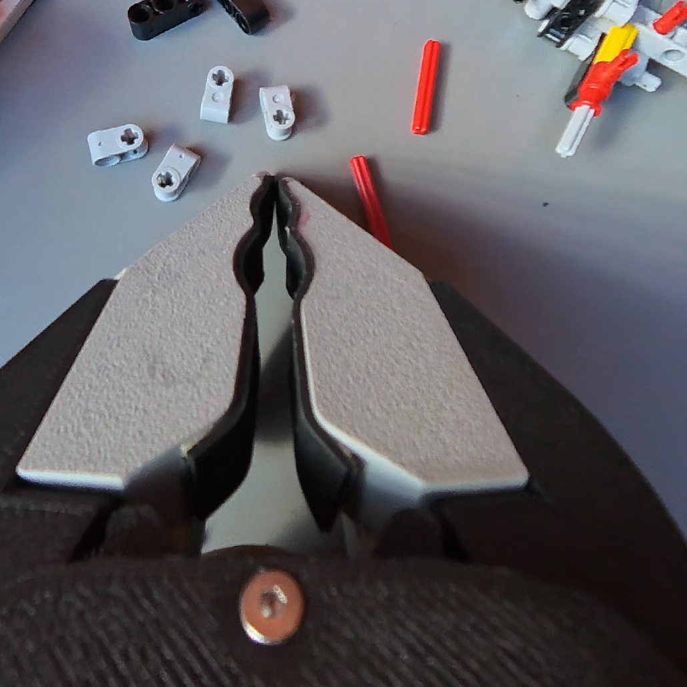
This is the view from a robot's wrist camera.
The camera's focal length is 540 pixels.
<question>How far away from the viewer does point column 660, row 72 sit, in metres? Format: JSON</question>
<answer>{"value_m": 0.177}</answer>
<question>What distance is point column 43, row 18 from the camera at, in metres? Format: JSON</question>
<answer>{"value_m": 0.133}</answer>
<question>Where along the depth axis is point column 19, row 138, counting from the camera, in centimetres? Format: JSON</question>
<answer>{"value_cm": 13.1}</answer>
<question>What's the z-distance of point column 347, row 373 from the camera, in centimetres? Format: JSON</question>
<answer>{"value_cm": 8.1}</answer>
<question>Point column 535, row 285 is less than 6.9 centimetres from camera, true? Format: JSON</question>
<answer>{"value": false}</answer>
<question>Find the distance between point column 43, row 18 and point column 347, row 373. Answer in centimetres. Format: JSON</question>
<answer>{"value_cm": 14.3}</answer>
